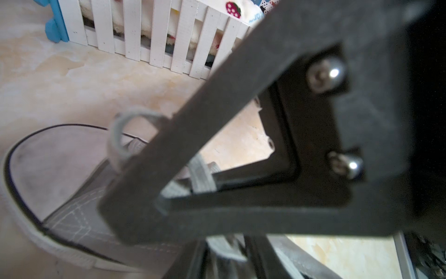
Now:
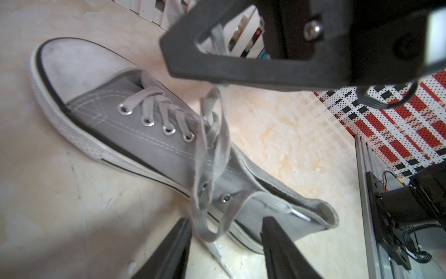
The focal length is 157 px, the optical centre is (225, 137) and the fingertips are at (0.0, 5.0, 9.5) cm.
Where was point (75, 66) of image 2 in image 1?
[49, 171]
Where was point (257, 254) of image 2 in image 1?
out of view
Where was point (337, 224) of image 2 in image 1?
out of view
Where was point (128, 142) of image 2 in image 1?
[119, 252]
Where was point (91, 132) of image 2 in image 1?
[77, 247]
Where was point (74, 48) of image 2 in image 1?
[47, 145]
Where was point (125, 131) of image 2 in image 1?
[113, 242]
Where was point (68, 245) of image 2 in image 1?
out of view
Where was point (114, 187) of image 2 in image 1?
out of view
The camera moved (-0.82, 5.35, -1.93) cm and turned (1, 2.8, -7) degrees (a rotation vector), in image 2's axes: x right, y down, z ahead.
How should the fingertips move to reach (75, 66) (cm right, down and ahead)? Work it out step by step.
Same point in image 1: (49, 171)
Lens distortion: small
Corrected for the turn = (49, 171) rotated by (-1, -2.8, 7) degrees = (27, 152)
Shift in y = 152 - 66 = 86 px
Pixels from centre = 152 - 137 = 15 px
Depth = (focal length * move down - pixels from centre * move ahead) / shift = (157 * 5.35 - 15 * (-1.93)) / 86 = (839.95 - (-28.95)) / 86 = 868.9 / 86 = 10.1 cm
Right of the camera: about -9.7 cm
Down from the camera: about -4.3 cm
From the fingertips = (right, down, depth) - fingertips = (-9.7, -4.3, 10.1) - (0.0, 5.0, 9.5) = (-9.7, -9.3, 0.6) cm
Would the fingertips close on that exact spot? no
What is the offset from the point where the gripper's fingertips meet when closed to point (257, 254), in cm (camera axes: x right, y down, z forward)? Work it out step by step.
Same point in image 1: out of view, so can't triangulate
Depth by eye: about 15.0 cm
Right of the camera: about 3.1 cm
Down from the camera: about 10.5 cm
From the fingertips = (right, down, depth) - fingertips = (3.1, 10.5, 15.0) - (0.0, 5.0, 9.5) = (3.1, 5.5, 5.5) cm
Would the fingertips close on that exact spot? no
